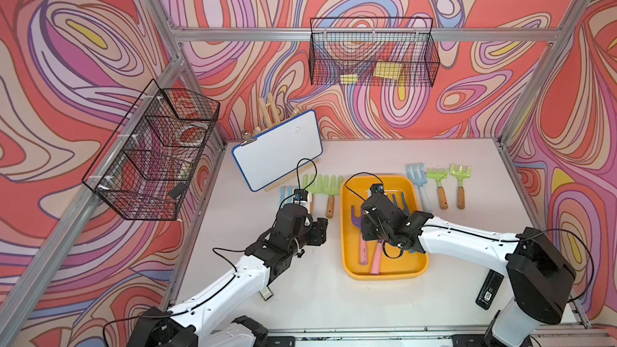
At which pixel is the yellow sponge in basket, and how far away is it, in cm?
(391, 70), 91.4 cm
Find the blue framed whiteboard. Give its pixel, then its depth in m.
(296, 139), 0.923 m
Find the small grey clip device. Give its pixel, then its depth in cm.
(266, 293), 82.1 cm
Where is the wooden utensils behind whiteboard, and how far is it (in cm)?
(267, 114), 90.7 cm
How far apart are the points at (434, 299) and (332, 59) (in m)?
0.82
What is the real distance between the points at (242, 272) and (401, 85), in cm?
83.2
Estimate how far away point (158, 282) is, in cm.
86.1
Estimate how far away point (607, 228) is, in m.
0.77
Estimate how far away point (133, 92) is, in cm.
76.1
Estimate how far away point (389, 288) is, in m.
0.85
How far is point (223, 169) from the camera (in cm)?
115.2
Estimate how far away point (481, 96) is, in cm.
111.5
